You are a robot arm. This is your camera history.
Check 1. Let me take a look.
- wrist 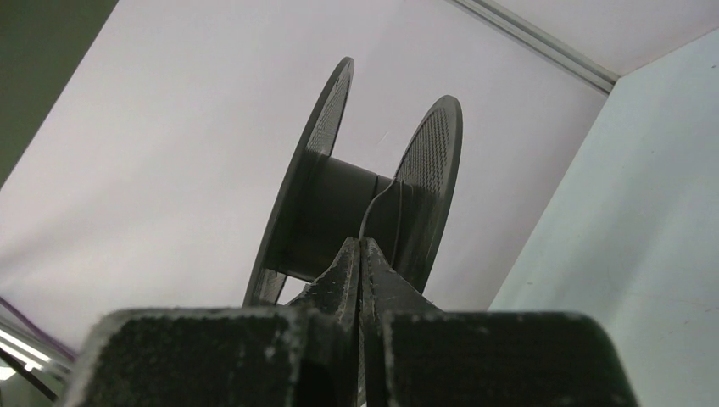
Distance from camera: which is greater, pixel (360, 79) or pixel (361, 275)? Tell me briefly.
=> Pixel (360, 79) is further.
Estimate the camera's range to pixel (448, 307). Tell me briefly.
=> Pixel (448, 307) sits about 0.725 m away.
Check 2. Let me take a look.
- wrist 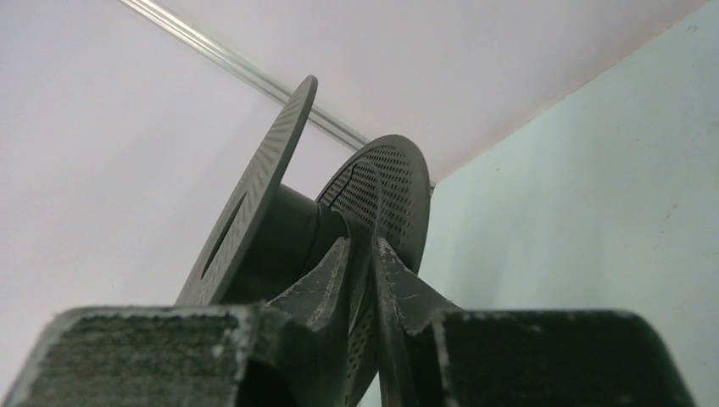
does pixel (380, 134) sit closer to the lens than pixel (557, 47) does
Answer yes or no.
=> no
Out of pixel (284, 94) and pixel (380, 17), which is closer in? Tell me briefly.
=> Closer: pixel (380, 17)
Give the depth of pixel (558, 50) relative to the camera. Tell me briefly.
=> I'd say 0.542 m.
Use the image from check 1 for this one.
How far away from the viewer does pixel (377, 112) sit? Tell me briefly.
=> I'd estimate 0.735 m.
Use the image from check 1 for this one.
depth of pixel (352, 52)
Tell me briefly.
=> It's about 0.737 m away.
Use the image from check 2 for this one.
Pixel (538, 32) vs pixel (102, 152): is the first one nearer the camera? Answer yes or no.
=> yes
